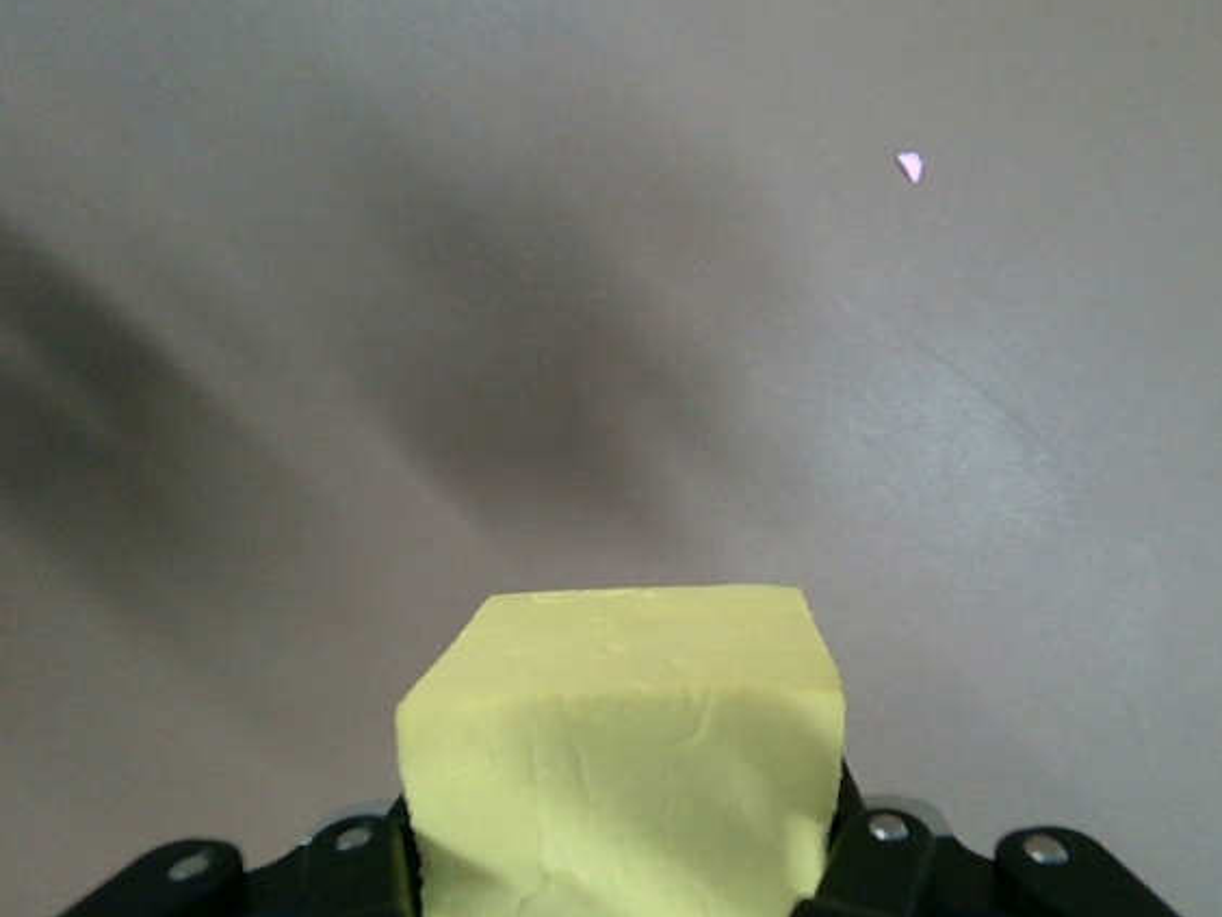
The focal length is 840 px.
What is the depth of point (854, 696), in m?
0.322
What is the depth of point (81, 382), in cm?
31.6
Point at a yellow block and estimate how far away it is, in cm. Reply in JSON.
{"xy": [622, 753], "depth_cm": 11.4}
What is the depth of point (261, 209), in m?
0.301
